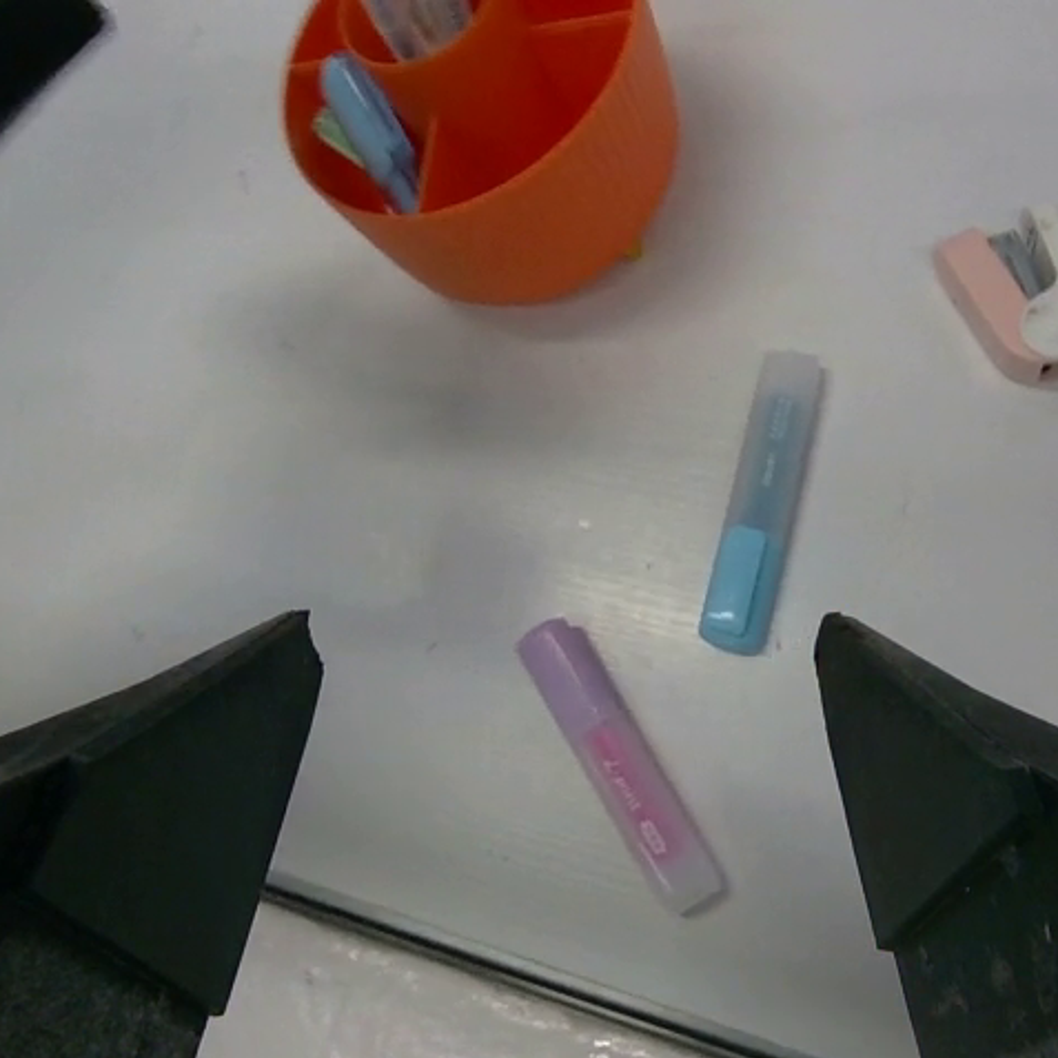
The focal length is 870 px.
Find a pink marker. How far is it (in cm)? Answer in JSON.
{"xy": [619, 766], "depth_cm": 32.5}
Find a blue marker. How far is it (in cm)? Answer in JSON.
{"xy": [761, 533], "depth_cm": 32.6}
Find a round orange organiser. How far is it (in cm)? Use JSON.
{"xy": [557, 211], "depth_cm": 32.0}
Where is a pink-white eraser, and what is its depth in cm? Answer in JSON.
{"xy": [1023, 296], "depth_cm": 30.6}
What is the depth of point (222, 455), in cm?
43.2
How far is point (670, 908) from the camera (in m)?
0.314
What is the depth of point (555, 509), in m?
0.369
